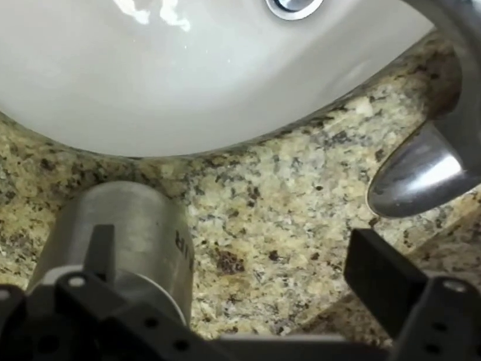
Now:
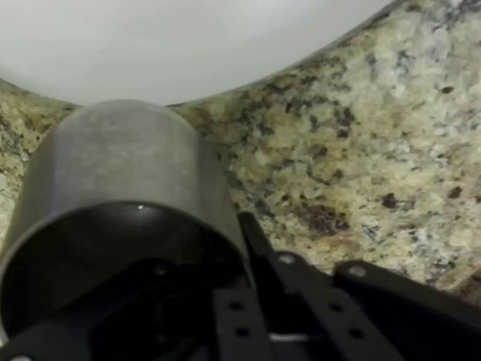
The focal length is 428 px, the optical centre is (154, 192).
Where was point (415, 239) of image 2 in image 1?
[286, 285]
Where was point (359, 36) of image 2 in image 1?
[271, 141]
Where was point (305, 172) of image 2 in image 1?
[221, 226]
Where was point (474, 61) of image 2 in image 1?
[336, 173]
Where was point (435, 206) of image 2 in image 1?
[302, 264]
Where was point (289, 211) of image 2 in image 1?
[205, 252]
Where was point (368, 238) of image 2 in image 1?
[255, 280]
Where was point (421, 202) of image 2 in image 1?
[293, 260]
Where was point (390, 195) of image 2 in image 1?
[275, 251]
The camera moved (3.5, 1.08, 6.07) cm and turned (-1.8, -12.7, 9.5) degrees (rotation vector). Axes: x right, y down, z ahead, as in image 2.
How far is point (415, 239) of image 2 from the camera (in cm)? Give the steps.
Same point in image 1: (286, 285)
Lens distortion: small
Without the rotation = (286, 285) rotated by (1.8, 12.7, -9.5) degrees = (412, 246)
Disparity in y = 246 − 239 = 7 px, too small to triangulate
Depth ≈ 22.2 cm
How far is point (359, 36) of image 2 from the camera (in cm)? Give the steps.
Same point in image 1: (271, 141)
Lens distortion: small
Without the rotation = (271, 141) rotated by (1.8, 12.7, -9.5) degrees = (369, 93)
Disparity in y = 93 − 36 = 57 px
Pixels from centre = 93 − 192 = -99 px
Depth = (focal length × move down − pixels from centre × move ahead) / disparity = (428 × 1.08 − (-99) × 6.07) / 57 = (462.24 − (-600.93)) / 57 = 1063.17 / 57 = 18.7 cm
